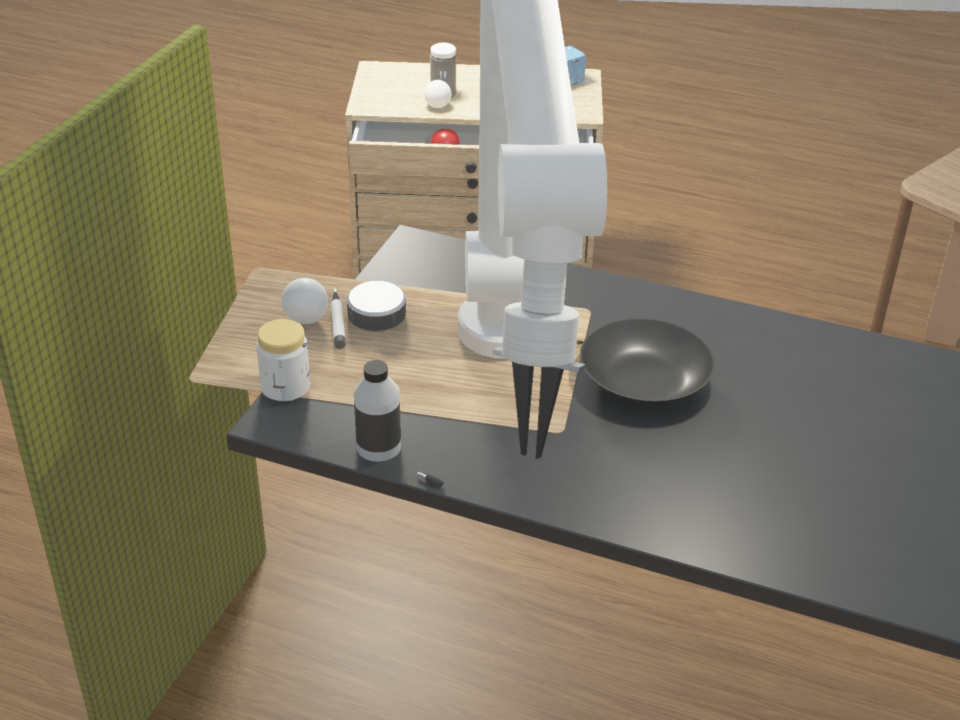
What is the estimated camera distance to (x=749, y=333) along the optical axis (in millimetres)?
1958

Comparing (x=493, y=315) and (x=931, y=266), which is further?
(x=931, y=266)

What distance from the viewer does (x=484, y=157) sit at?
69.72 inches

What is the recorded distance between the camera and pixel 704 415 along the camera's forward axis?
1812 millimetres

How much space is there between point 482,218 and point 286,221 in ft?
6.87

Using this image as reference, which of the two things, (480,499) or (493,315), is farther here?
(493,315)

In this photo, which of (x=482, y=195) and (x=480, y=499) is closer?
(x=480, y=499)

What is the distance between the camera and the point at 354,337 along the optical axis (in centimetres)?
193.4

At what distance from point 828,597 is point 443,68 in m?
2.03

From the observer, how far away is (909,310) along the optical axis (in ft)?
11.60

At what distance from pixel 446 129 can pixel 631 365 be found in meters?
1.52

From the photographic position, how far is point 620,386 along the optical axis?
6.074 feet

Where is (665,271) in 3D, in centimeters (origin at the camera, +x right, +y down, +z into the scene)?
(50.0, -23.9, 366.1)

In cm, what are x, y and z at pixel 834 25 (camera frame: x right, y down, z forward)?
(128.9, -121.6, 493.5)

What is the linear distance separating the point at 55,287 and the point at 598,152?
0.88 m

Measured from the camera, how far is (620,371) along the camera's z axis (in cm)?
187.7

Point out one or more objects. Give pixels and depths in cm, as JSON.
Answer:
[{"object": "marker", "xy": [337, 322], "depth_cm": 193.5}, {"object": "ball", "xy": [304, 301], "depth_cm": 191.1}]

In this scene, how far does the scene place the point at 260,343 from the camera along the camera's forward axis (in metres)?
1.77
